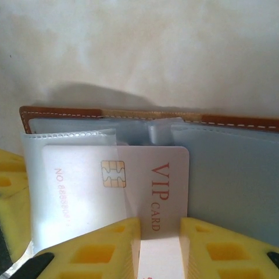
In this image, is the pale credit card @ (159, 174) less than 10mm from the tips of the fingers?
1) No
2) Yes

1) No

